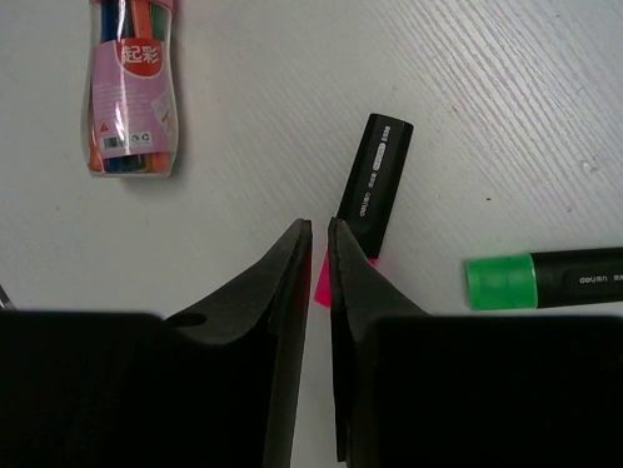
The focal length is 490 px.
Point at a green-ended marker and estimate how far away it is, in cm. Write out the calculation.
Pixel: (547, 279)
Opposite edges: (579, 251), (583, 303)
Span in pixels = √((583 − 579)² + (303 − 251)²) = 52 px
True span ≈ 2.5 cm
Depth = focal length × true span / span in pixels = 490 × 2.5 / 52 = 23.6 cm
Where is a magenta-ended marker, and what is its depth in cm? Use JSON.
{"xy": [369, 195], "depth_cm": 25.3}
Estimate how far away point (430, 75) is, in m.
0.258
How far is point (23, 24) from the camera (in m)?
0.309
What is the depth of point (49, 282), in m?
0.313
